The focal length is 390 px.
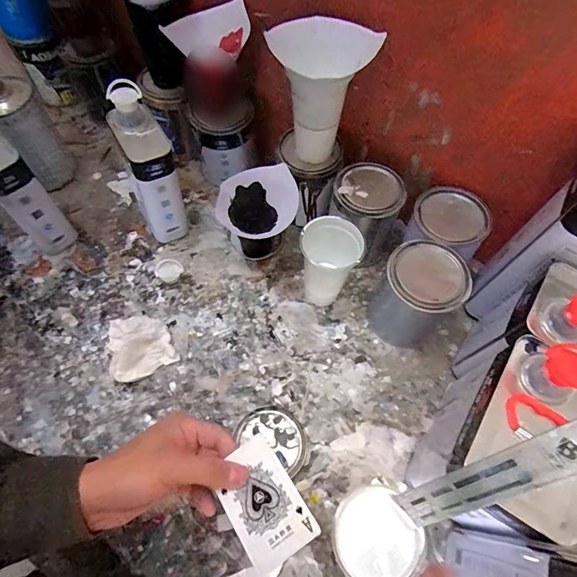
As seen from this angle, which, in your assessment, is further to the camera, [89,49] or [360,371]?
[89,49]

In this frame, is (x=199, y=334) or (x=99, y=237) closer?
(x=199, y=334)

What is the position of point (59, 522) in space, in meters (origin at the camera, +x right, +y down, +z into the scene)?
(-0.170, 0.173, 0.292)

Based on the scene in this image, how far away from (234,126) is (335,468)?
0.52m

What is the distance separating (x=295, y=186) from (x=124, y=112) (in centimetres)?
24.5

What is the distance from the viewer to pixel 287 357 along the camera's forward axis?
0.58 metres

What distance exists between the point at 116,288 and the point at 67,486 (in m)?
0.37

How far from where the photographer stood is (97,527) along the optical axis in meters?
0.30

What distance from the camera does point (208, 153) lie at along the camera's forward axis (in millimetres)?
653

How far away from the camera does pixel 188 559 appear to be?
18.25 inches

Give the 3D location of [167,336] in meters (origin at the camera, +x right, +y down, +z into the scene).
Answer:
(-0.175, 0.070, 0.573)

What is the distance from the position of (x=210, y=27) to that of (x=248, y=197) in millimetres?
238

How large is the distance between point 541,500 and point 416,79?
545mm

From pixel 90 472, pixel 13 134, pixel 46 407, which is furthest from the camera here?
pixel 13 134

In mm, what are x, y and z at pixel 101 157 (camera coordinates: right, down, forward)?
(-356, -249, 752)

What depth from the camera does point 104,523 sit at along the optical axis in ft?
0.98

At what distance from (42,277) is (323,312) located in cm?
44.5

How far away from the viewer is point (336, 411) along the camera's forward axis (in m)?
0.55

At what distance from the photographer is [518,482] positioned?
0.28 metres

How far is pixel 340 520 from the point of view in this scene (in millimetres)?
383

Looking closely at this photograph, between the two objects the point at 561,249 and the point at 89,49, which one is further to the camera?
the point at 89,49

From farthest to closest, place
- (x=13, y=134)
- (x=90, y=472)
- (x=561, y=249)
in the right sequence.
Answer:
(x=13, y=134) > (x=561, y=249) > (x=90, y=472)

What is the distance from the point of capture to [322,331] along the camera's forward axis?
0.60 m
